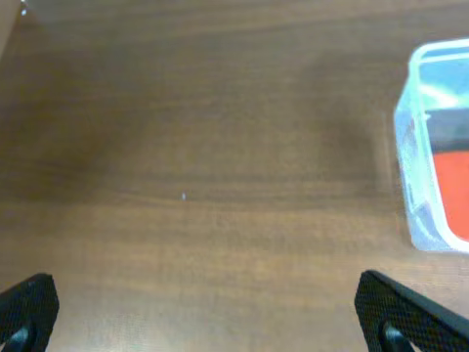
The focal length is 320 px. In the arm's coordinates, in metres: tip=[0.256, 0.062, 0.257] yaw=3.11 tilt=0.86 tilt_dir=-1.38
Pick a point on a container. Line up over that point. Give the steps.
Container: pixel (460, 96)
Spot straight below the gripper: (268, 298)
Error right in the picture ≈ 0.220 m
Error up in the picture ≈ 0.203 m
Picture right, in the arm's axes = (cos(yaw), sin(yaw)) = (cos(3.11), sin(3.11)) = (-1.000, 0.032)
Picture up, in the arm's axes = (-sin(yaw), cos(yaw)) = (-0.032, -1.000)
Move = error right · picture right + error up · picture up = 0.220 · (-1.000, 0.032) + 0.203 · (-0.032, -1.000) = (-0.226, -0.196) m
Target = tip + move = (0.256, 0.062) + (-0.226, -0.196) = (0.030, -0.134) m
Distance to move = √((-0.226)² + (-0.196)²) = 0.299 m
Lined up before the move (within 0.02 m)? 0.299 ≥ 0.02, so no
